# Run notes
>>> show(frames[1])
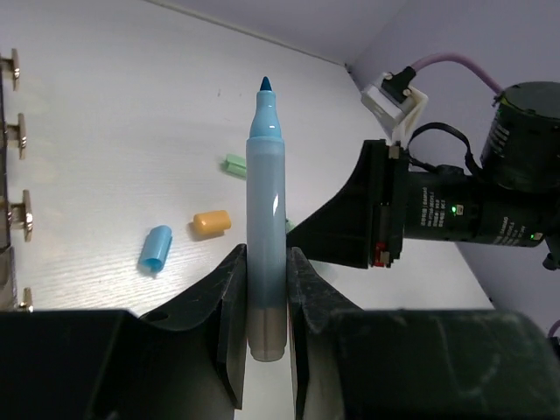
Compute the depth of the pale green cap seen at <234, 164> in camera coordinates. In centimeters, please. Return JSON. {"estimate_cm": 44.5}
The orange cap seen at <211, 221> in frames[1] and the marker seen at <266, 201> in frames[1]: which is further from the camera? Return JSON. {"estimate": "orange cap"}
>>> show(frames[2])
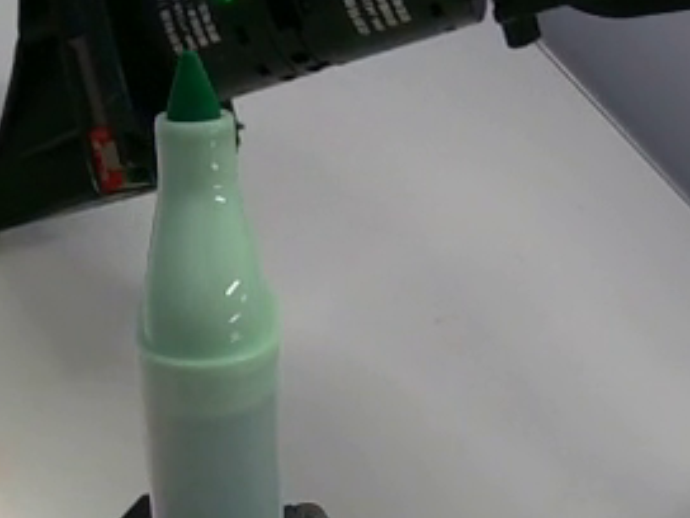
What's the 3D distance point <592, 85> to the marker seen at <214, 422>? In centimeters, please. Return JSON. {"estimate_cm": 74.1}
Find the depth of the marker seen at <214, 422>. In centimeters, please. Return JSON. {"estimate_cm": 9.7}
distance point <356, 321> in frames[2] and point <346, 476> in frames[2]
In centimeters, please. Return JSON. {"estimate_cm": 8.7}
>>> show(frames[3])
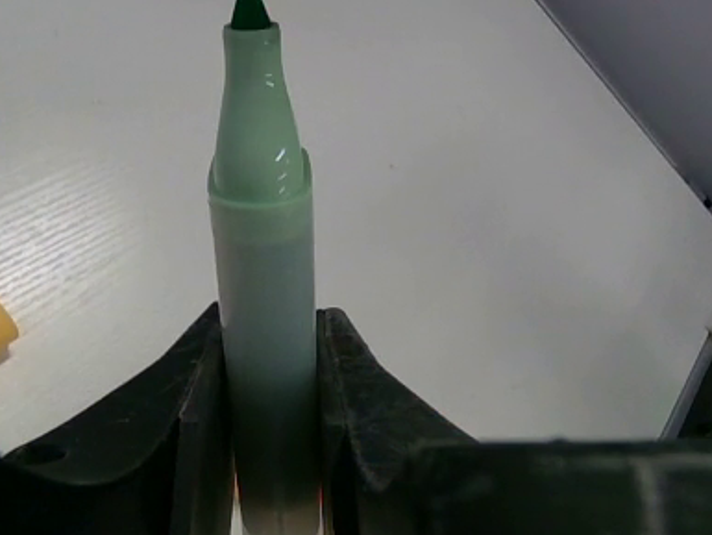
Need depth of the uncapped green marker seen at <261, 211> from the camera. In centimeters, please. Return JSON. {"estimate_cm": 9.5}
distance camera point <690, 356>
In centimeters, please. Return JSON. {"estimate_cm": 53.5}
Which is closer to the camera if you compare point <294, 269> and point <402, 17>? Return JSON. {"estimate": "point <294, 269>"}
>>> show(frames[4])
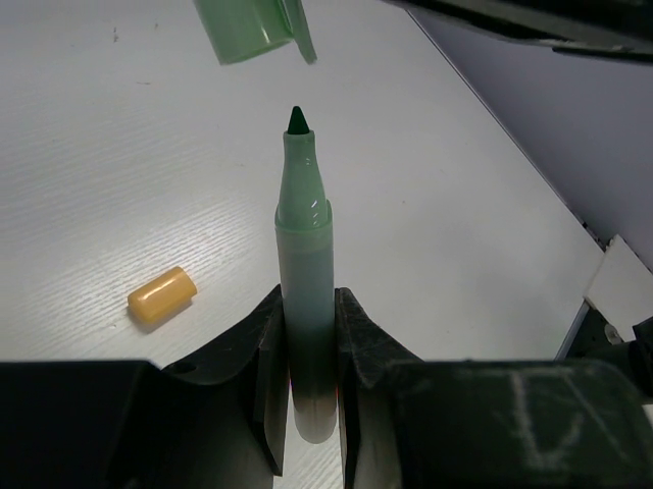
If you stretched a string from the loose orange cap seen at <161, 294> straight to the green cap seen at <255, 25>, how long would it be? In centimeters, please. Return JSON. {"estimate_cm": 22.5}
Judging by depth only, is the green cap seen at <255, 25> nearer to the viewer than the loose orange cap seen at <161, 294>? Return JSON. {"estimate": true}
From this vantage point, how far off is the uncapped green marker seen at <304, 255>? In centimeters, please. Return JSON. {"estimate_cm": 10.3}
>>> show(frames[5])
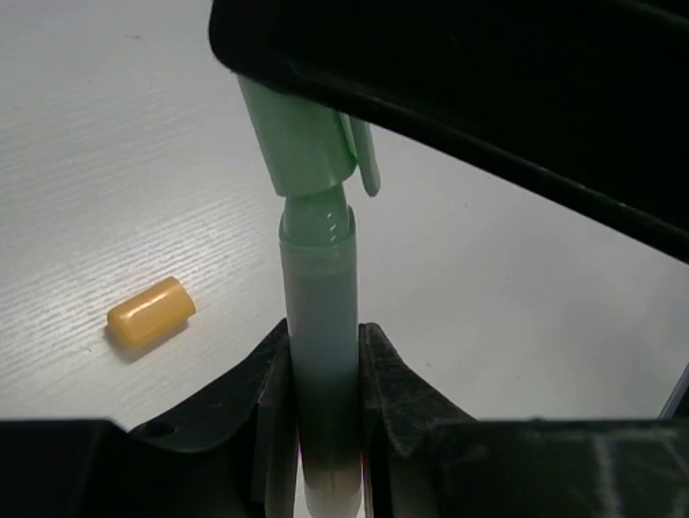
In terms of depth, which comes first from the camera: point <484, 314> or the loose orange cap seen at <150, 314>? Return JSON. {"estimate": "loose orange cap seen at <150, 314>"}
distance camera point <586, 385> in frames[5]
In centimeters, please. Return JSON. {"estimate_cm": 41.4}
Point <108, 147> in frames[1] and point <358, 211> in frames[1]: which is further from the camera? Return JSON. {"estimate": "point <108, 147> in frames[1]"}
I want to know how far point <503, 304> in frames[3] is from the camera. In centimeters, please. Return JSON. {"estimate_cm": 44.7}
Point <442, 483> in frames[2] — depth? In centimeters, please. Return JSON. {"estimate_cm": 42.2}
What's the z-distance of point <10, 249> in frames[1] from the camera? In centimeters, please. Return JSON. {"estimate_cm": 22.0}
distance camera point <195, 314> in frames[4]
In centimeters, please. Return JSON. {"estimate_cm": 28.1}
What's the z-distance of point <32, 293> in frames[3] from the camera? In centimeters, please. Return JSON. {"estimate_cm": 29.0}
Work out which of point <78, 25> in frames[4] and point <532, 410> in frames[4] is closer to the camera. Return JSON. {"estimate": "point <532, 410> in frames[4]"}
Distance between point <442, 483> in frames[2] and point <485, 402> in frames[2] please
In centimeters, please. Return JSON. {"estimate_cm": 6.1}
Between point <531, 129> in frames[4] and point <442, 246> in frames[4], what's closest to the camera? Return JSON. {"estimate": "point <442, 246> in frames[4]"}
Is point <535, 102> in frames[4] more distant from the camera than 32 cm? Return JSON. {"estimate": true}
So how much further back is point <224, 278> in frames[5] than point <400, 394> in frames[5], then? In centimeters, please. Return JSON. {"estimate_cm": 22.4}
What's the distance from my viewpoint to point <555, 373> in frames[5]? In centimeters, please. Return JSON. {"estimate_cm": 40.3}
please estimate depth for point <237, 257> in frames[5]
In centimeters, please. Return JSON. {"estimate_cm": 32.2}
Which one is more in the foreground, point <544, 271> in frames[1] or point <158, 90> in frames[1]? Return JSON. {"estimate": "point <158, 90> in frames[1]"}
